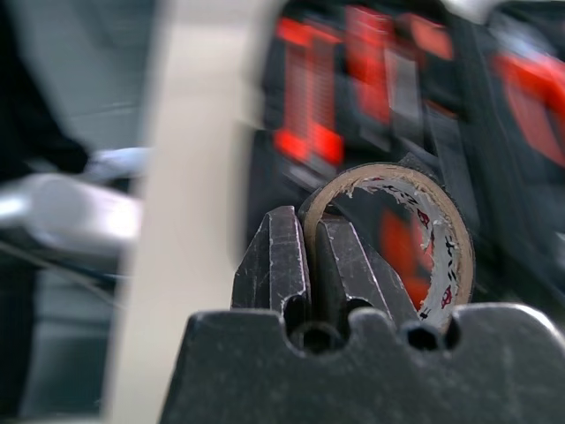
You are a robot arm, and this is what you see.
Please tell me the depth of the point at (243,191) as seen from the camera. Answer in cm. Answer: Its depth is about 18.9 centimeters.
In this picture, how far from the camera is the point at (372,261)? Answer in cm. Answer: Roughly 7.2 centimeters from the viewpoint.
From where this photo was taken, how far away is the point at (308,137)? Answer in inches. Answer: About 7.9 inches.
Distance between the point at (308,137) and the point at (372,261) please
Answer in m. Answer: They're about 0.139 meters apart.
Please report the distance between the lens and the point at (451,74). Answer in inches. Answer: 8.8 inches from the camera.
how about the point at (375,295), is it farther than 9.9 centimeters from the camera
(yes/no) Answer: no
